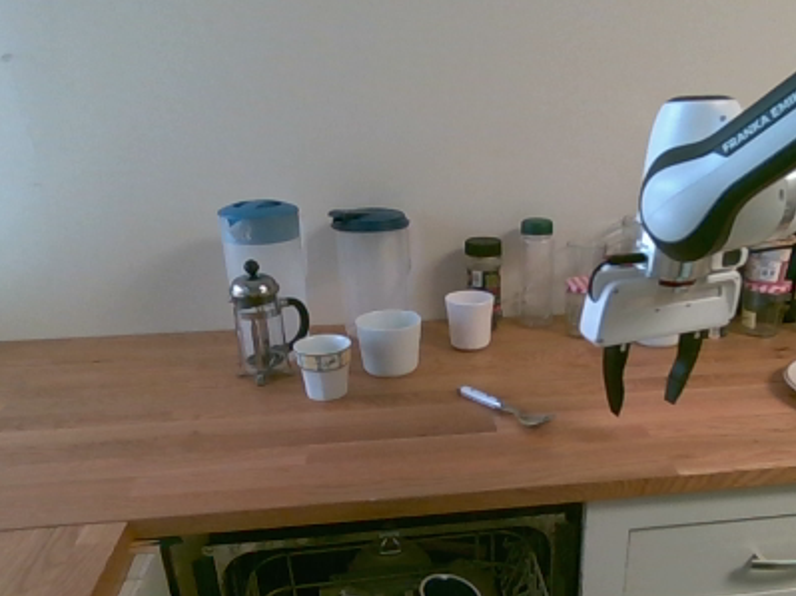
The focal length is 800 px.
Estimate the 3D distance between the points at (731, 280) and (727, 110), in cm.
20.1
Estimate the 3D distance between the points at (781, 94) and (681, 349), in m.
0.37
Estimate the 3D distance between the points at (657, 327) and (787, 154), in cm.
29.1
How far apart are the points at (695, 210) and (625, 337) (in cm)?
21.4
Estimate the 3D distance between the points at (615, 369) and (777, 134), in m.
0.34
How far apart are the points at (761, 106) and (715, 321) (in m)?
0.33
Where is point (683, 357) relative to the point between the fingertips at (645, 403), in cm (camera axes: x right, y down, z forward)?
4.2, -5.4, -1.5
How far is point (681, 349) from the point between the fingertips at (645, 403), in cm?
7.6
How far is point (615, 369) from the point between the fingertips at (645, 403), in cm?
8.1
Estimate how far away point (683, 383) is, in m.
0.96
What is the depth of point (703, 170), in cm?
66.9
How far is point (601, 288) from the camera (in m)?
0.84
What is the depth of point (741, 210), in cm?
67.9
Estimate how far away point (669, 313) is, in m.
0.89
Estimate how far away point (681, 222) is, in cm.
69.0
